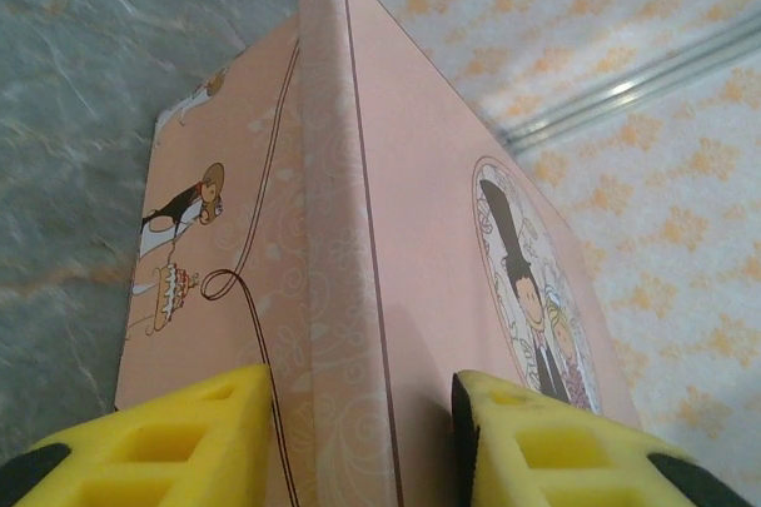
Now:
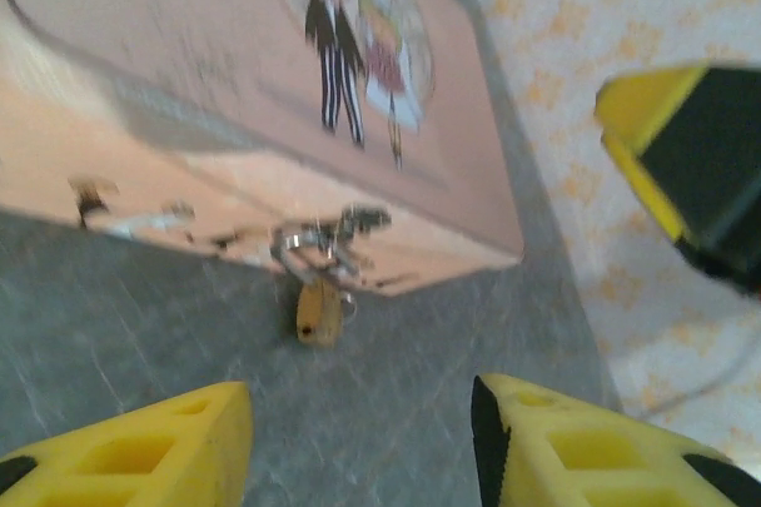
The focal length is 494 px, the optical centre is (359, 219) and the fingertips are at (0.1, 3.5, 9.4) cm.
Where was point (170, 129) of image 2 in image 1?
out of view
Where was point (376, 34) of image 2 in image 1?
[564, 350]
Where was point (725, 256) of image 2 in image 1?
out of view
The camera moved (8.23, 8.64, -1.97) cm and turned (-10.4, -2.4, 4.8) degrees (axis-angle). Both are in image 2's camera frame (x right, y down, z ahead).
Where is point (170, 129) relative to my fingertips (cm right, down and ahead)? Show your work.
In image 1: out of view, so can't triangulate
Estimated depth ≈ 12.2 cm
Right of the camera = (x − centre x) × depth ÷ focal length = (170 − 359) × 12.2 ÷ 494 = -4.7 cm
Down from the camera = (y − centre y) × depth ÷ focal length = (129 − 219) × 12.2 ÷ 494 = -2.2 cm
From the fingertips = (right, down, depth) − fingertips = (-4.7, -2.2, 12.2) − (0.1, 3.5, 9.4) = (-4.8, -5.7, 2.8) cm
If I closed now, would that point be between the fingertips? no
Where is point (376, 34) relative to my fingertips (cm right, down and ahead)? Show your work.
In image 1: (564, 350)
Lens distortion: small
Corrected for the turn = (564, 350) rotated by (10.4, 2.4, -4.8) degrees = (589, 241)
Shift in x = 589 − 376 = 213 px
Pixels from centre = 589 − 359 = 230 px
Depth = (focal length × move right − pixels from centre × move ahead) ÷ shift = (494 × 8.23 − 230 × (-1.97)) ÷ 213 = (4065.62 − (-453.1)) ÷ 213 = 4518.72 ÷ 213 = 21.2 cm
Right of the camera = (x − centre x) × depth ÷ focal length = (376 − 359) × 21.2 ÷ 494 = 0.7 cm
Down from the camera = (y − centre y) × depth ÷ focal length = (34 − 219) × 21.2 ÷ 494 = -7.9 cm
From the fingertips = (right, down, depth) − fingertips = (0.7, -7.9, 21.2) − (0.1, 3.5, 9.4) = (0.6, -11.4, 11.8) cm
If I closed now, would that point be between the fingertips? no
